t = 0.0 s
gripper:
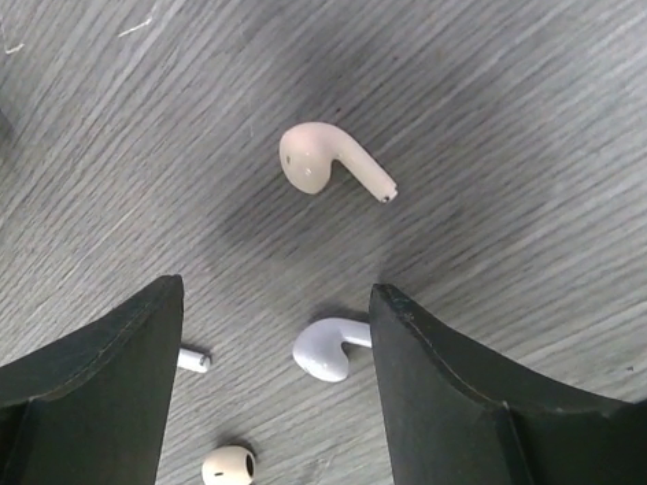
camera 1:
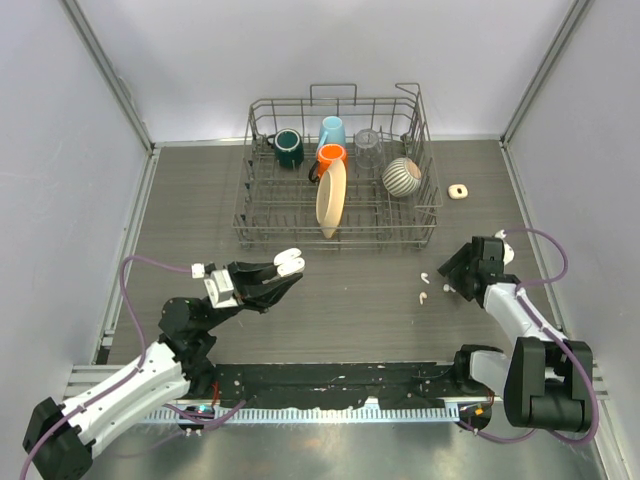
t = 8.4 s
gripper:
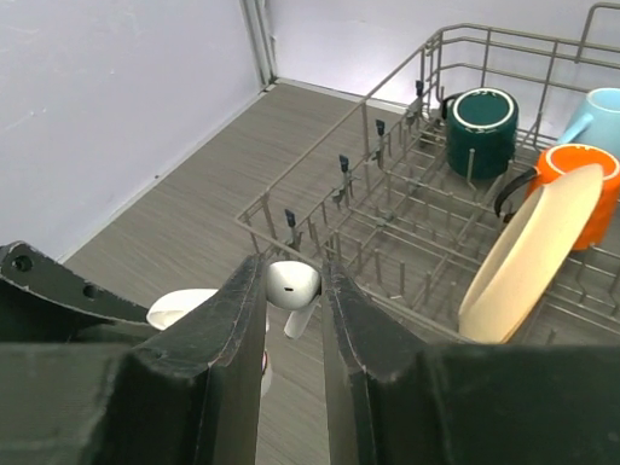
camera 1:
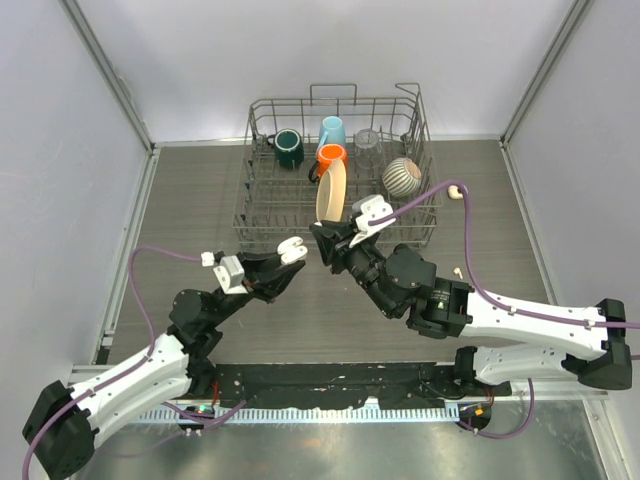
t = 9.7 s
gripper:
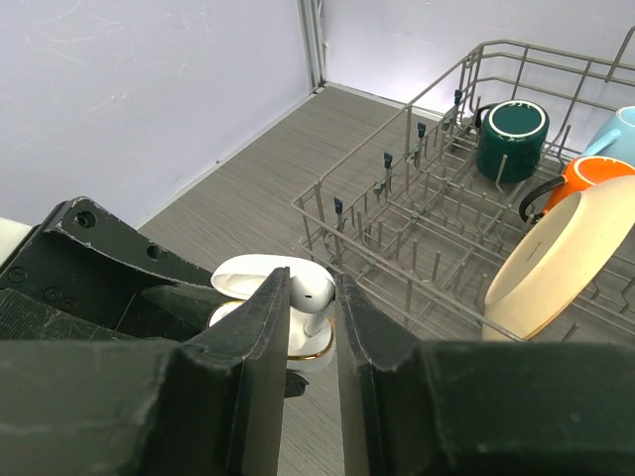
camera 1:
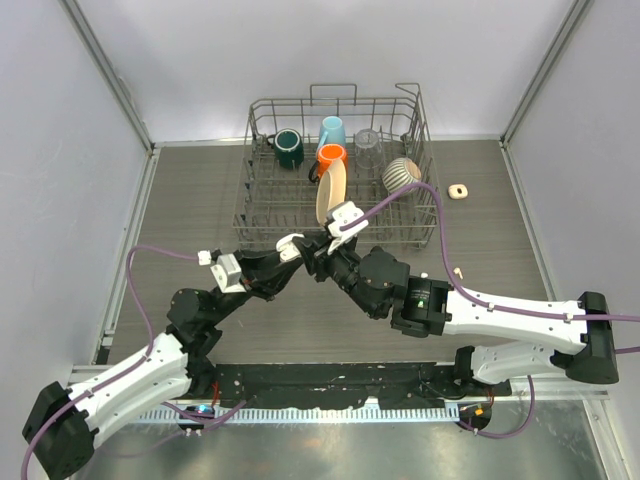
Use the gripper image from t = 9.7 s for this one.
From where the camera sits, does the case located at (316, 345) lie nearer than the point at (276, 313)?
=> no
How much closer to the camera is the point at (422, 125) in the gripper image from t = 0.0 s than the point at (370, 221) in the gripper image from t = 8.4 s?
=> 49.5 cm
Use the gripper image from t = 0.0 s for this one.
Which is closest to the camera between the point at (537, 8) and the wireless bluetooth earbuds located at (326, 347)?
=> the point at (537, 8)
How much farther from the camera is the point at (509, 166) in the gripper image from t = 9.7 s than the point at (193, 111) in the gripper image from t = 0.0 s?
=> 38.5 cm
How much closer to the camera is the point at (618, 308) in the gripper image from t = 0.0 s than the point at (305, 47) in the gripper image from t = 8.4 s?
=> 74.9 cm
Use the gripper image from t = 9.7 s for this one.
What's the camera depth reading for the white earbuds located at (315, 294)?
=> 15.2 cm
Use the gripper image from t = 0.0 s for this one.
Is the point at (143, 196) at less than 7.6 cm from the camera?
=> no
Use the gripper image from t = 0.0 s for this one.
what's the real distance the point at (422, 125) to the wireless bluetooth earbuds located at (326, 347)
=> 6.7 cm
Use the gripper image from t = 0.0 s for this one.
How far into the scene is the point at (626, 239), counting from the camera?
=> 12.9 cm
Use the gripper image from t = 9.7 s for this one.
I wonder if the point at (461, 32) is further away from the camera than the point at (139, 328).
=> yes
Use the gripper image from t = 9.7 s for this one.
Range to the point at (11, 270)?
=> 15.2 cm
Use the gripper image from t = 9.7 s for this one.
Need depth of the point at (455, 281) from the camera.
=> 49.5 cm
